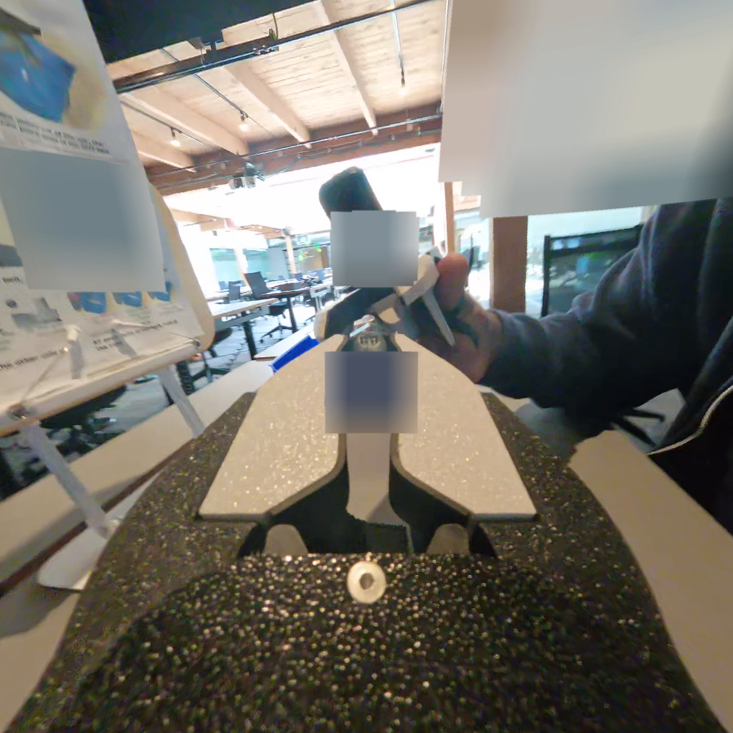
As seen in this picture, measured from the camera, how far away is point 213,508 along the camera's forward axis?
6.3 cm

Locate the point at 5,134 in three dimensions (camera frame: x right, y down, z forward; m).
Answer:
(-0.304, -0.195, 0.273)

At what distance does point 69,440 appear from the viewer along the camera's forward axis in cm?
190.2

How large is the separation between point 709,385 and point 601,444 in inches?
4.70

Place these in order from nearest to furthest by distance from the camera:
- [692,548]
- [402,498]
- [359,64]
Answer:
1. [402,498]
2. [692,548]
3. [359,64]

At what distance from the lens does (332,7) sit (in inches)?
121.83

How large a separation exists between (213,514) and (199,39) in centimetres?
454.9

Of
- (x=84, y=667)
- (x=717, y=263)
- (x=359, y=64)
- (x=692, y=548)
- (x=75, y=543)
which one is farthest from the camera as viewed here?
(x=359, y=64)

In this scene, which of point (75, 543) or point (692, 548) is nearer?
point (692, 548)

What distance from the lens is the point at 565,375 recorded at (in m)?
0.35

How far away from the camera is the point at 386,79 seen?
14.652 feet

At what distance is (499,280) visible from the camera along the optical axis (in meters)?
1.80

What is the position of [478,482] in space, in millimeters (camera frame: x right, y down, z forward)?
(24, 25, 68)

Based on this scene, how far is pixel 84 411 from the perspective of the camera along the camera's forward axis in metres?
1.82

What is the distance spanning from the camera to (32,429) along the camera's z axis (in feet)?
0.89

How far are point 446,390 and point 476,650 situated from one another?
6.1 centimetres

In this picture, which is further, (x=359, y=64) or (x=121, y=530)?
(x=359, y=64)

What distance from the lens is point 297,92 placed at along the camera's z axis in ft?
14.96

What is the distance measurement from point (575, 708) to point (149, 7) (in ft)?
10.08

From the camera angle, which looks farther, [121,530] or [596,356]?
[596,356]

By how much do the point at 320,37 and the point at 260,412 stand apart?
501.7cm

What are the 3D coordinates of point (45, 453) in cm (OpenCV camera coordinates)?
(-27.4, 7.4, 27.6)

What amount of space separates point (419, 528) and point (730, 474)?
35.8 cm
